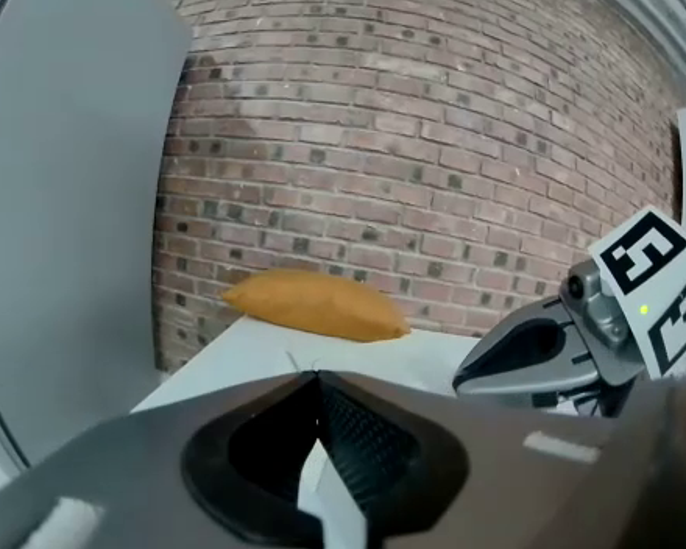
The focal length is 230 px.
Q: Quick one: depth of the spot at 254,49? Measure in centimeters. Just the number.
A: 48.3
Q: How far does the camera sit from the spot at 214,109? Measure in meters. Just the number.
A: 0.523
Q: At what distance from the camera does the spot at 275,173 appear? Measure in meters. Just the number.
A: 0.568
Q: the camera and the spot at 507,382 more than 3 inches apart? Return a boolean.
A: true
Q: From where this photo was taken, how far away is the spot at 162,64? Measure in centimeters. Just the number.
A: 35.7
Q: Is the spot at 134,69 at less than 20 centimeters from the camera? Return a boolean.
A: false
